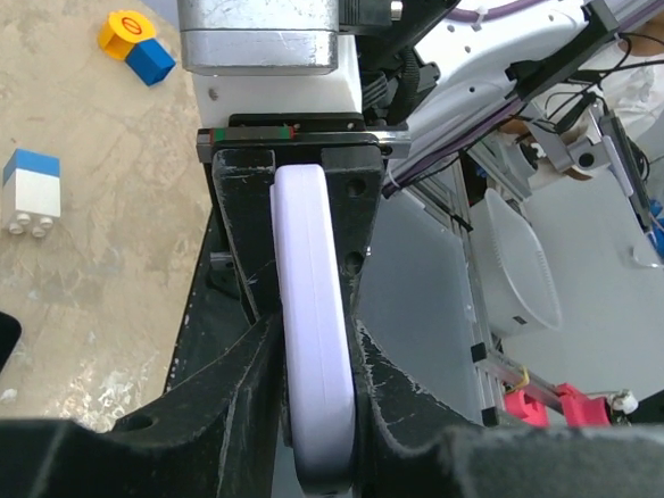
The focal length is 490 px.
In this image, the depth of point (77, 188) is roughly 18 in.
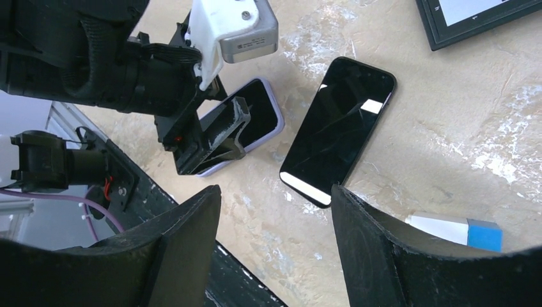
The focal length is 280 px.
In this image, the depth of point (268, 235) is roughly 13 in.
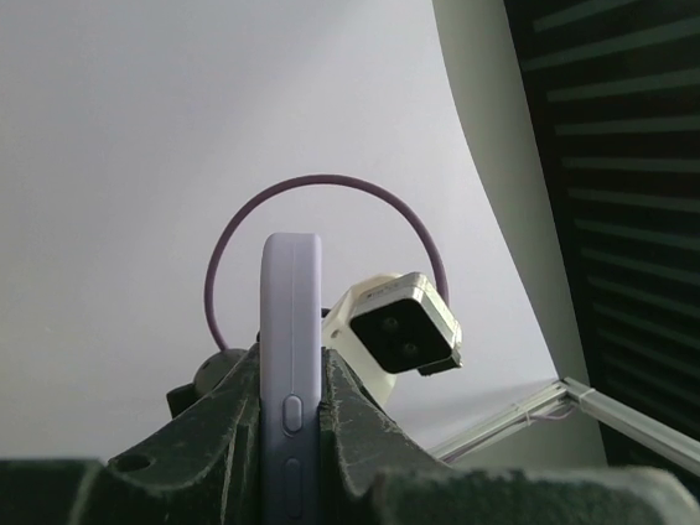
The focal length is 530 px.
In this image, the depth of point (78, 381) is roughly 30 in.
